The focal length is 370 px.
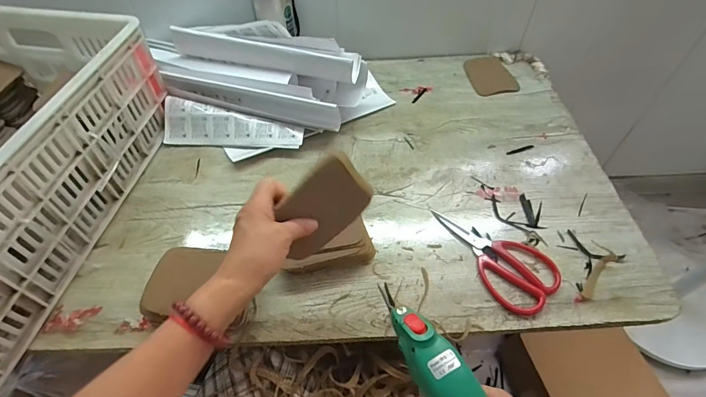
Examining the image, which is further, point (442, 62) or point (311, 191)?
point (442, 62)

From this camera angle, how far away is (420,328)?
1.079ft

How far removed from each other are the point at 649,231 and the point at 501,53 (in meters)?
0.73

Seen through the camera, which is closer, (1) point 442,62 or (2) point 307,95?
(2) point 307,95

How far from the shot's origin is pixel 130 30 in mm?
570

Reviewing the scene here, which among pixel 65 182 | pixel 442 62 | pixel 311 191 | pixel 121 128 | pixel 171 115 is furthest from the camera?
pixel 442 62

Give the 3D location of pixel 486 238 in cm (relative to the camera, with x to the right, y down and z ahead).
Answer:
(19.4, 5.8, 54.5)

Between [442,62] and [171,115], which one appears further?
[442,62]

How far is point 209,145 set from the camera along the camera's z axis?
26.69 inches

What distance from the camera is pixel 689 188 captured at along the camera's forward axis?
132.8 centimetres

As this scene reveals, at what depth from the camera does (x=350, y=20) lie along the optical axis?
31.17 inches

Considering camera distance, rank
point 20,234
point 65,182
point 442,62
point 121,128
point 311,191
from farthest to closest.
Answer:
point 442,62 > point 121,128 > point 65,182 > point 20,234 > point 311,191

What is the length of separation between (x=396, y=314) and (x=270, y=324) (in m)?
0.20

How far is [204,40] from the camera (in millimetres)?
670

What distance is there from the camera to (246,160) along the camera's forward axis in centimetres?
64.9

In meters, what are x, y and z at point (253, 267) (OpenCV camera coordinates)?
(-0.089, 0.062, 0.334)

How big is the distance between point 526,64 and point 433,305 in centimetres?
62.5

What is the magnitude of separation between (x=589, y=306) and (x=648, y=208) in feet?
2.91

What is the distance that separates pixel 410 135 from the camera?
0.69 metres

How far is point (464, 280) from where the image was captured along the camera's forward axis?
20.21 inches

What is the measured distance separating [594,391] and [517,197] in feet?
1.70

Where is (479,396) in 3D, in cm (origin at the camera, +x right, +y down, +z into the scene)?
(10.5, 16.4, 31.0)

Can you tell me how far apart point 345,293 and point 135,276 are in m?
0.30
